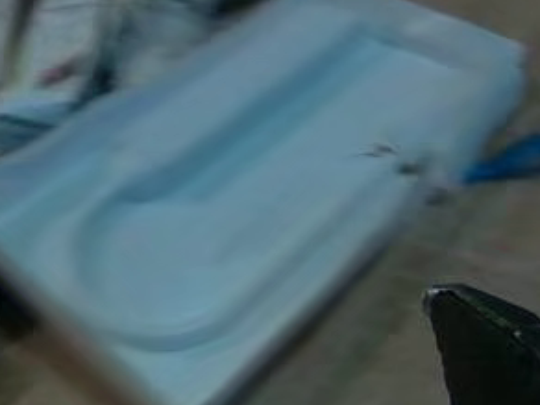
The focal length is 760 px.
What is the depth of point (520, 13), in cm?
33.4
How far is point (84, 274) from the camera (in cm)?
23.6
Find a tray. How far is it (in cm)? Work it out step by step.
Location: (243, 198)
Edges: (170, 68), (363, 267)
Span in the image = √((363 − 170)² + (267 − 68)²) = 277 px
True span ≈ 10.1 cm
Depth = focal length × true span / span in the image = 760 × 10.1 / 277 = 27.7 cm
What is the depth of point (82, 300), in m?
0.228
